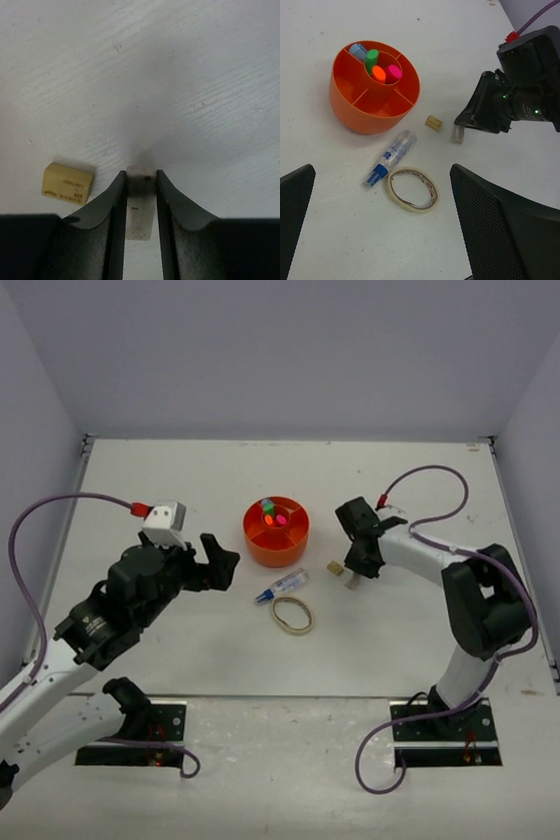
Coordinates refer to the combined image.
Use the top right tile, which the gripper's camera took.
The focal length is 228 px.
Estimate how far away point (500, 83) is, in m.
0.387
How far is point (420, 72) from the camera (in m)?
0.532
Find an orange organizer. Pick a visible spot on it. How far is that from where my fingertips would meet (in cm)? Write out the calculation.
Where the fingertips would meet: at (379, 179), depth ≈ 14.8 cm
Orange organizer: at (348, 111), depth ≈ 35.2 cm
Forward = object depth − fingertip depth = 35.2 − 14.8 = 20.4 cm
Right of the fingertips ≈ -5.9 cm
Down from the fingertips ≈ -7.1 cm
Total distance = √(forward² + right² + down²) = √(20.4² + (-5.9)² + (-7.1)²) = 22.4 cm
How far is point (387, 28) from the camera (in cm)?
54.6
